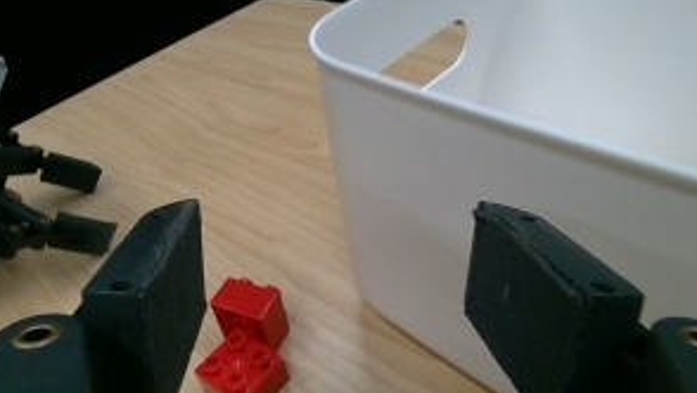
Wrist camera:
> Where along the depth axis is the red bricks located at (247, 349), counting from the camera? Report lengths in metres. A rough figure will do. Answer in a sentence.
Relative to the camera, the red bricks located at (247, 349) sits at a depth of 0.24 m.
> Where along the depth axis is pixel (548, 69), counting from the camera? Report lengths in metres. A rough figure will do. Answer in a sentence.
Relative to the camera, pixel (548, 69) sits at a depth of 0.31 m.
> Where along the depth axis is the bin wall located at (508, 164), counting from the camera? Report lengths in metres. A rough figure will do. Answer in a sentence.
Relative to the camera, the bin wall located at (508, 164) sits at a depth of 0.14 m.
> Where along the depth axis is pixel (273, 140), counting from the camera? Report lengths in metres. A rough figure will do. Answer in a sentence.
Relative to the camera, pixel (273, 140) sits at a depth of 0.41 m.
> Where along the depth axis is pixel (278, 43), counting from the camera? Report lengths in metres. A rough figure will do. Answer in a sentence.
Relative to the camera, pixel (278, 43) sits at a depth of 0.56 m.
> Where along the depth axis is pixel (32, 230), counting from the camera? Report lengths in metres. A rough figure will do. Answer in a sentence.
Relative to the camera, pixel (32, 230) sits at a depth of 0.29 m.
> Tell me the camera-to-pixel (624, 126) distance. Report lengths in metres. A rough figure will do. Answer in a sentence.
Pixel (624, 126) lies at roughly 0.30 m from the camera.
